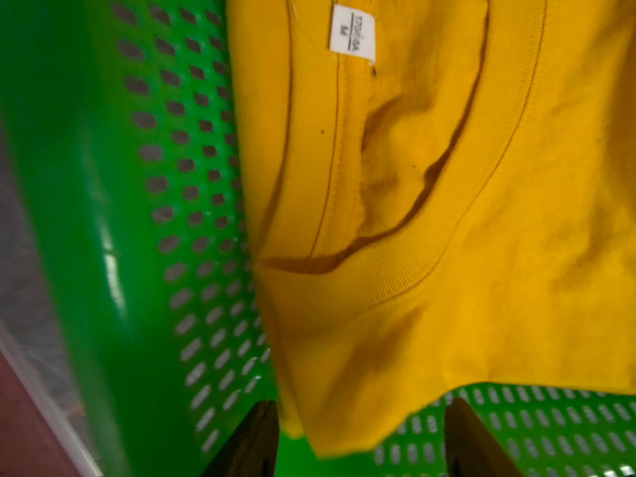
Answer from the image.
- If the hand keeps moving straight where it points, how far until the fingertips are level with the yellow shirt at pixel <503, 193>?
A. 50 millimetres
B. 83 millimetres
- A.
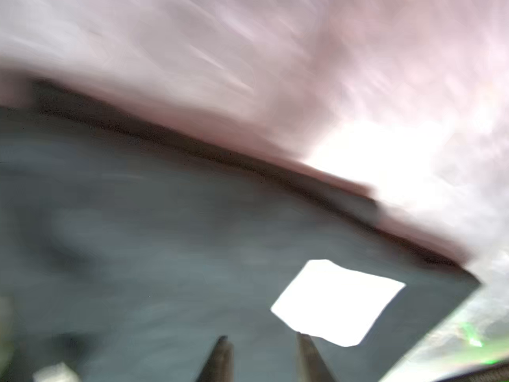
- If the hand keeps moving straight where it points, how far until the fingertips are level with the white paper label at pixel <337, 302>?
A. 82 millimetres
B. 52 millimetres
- B.
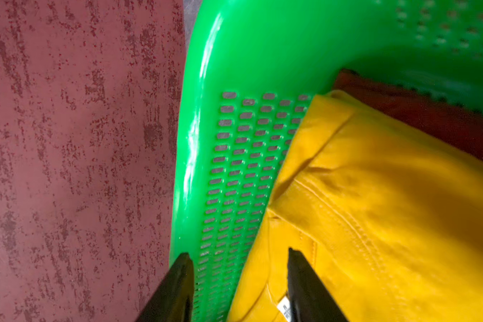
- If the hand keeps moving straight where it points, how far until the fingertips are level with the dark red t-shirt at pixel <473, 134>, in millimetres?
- 24 millimetres.
